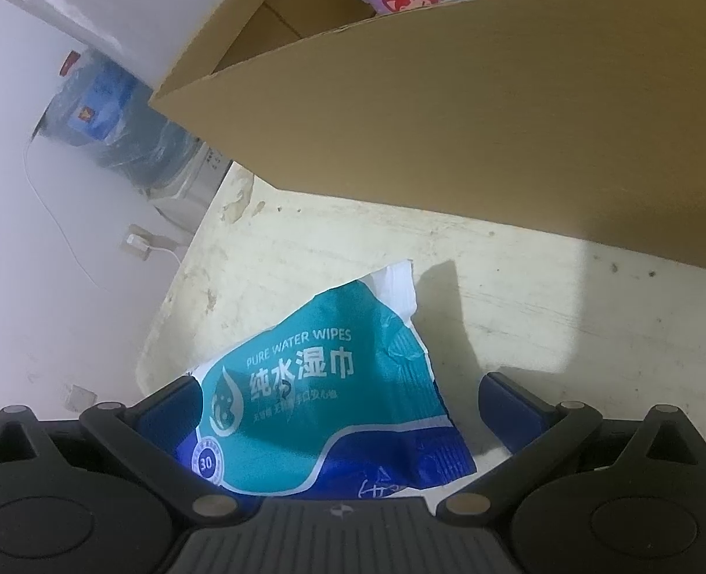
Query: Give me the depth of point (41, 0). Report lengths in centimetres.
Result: Approx. 52.8 centimetres
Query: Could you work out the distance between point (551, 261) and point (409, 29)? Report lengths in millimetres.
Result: Approx. 100 millimetres
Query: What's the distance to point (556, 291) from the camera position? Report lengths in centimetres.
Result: Approx. 14.3 centimetres
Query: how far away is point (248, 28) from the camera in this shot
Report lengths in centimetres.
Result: Approx. 25.3 centimetres
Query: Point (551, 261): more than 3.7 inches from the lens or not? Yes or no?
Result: Yes
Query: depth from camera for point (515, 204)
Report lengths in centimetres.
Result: Approx. 14.3 centimetres
